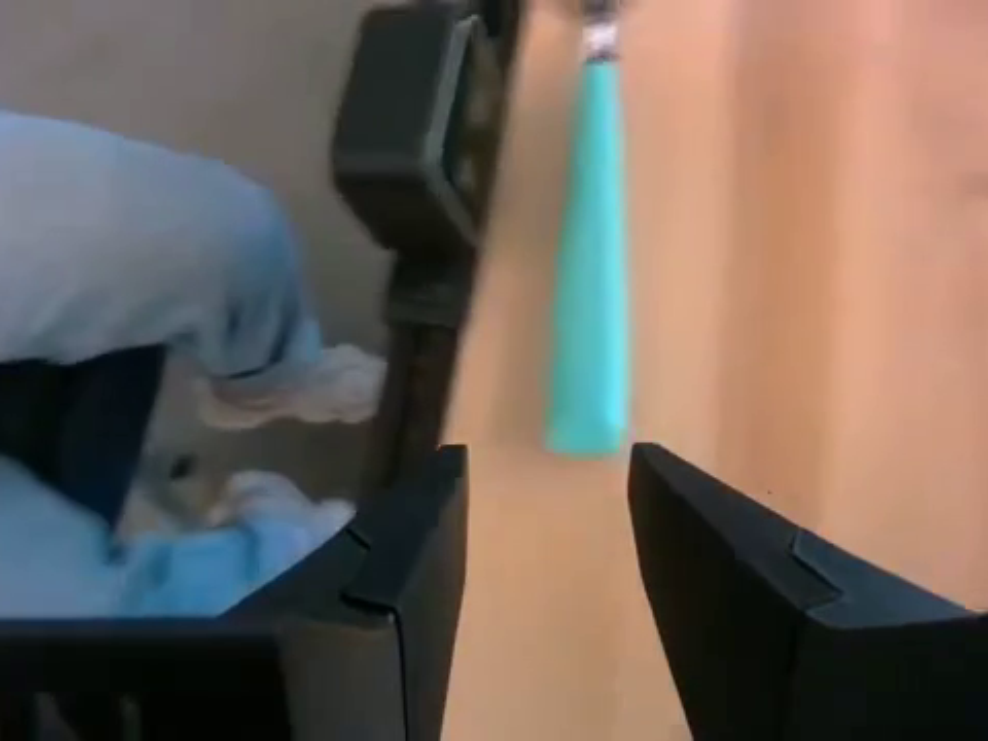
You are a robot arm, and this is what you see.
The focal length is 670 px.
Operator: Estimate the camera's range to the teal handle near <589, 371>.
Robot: 161 mm
